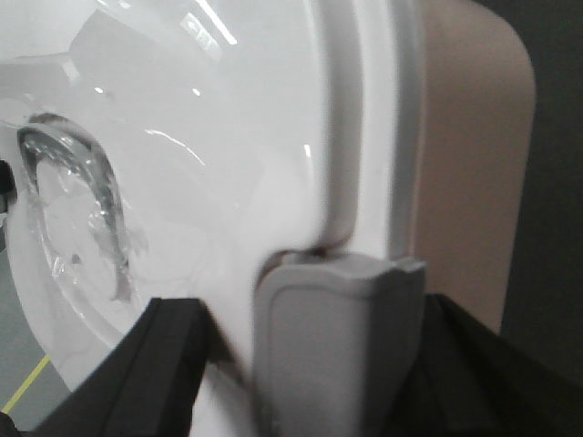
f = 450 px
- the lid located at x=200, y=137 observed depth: 9.7 cm
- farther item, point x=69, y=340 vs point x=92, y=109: point x=69, y=340
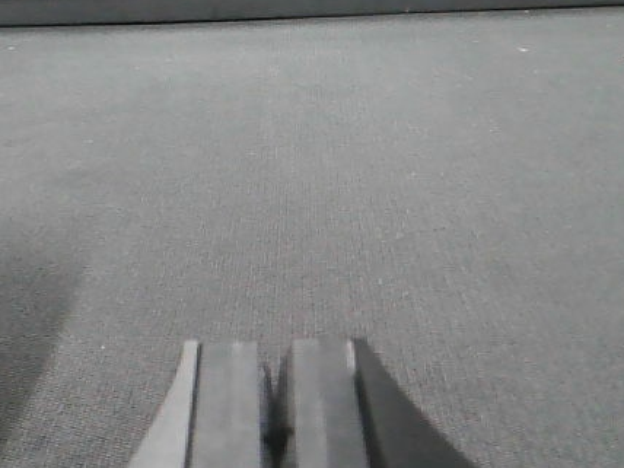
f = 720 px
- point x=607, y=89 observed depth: 64.1 cm
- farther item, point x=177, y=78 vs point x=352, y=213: point x=177, y=78
